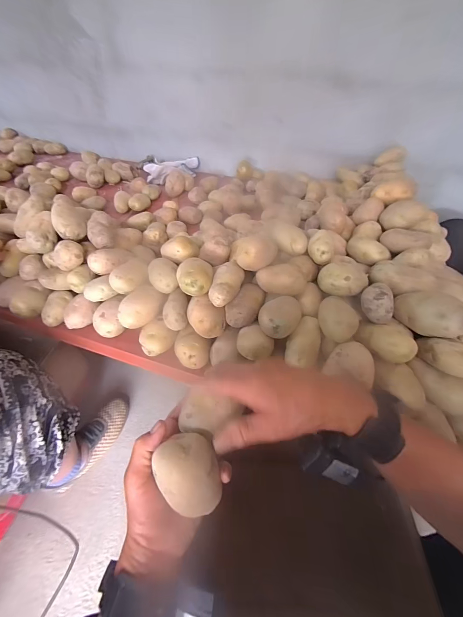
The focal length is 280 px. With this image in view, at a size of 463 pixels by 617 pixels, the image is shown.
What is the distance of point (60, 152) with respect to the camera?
1.050m

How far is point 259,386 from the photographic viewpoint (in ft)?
0.840

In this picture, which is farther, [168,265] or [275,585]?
[275,585]

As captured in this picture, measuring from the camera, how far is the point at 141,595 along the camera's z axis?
0.779 feet

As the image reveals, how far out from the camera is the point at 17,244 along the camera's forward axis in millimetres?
518

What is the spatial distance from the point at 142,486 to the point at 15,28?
134.2 centimetres

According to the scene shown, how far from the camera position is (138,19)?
0.731 meters

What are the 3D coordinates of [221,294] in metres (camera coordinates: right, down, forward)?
(-0.016, -0.023, 0.399)

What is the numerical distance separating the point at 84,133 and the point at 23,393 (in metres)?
1.026

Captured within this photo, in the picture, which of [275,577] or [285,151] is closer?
[275,577]

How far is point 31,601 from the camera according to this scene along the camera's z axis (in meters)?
0.584

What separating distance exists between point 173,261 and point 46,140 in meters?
1.074

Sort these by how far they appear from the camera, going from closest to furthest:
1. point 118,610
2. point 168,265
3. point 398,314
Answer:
1. point 118,610
2. point 398,314
3. point 168,265

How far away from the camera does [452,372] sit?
352mm

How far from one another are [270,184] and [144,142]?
505mm

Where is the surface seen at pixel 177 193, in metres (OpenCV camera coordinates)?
(-0.172, -0.370, 0.854)

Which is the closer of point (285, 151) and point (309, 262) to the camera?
point (309, 262)

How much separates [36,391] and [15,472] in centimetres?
12.0

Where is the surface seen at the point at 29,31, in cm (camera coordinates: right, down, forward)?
(-64.3, -88.3, 80.9)

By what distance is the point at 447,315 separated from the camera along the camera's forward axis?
35.6cm

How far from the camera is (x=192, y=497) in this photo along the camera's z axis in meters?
0.246

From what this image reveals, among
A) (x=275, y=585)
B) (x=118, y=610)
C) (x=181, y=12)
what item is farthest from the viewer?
(x=181, y=12)

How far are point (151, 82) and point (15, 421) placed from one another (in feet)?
3.276
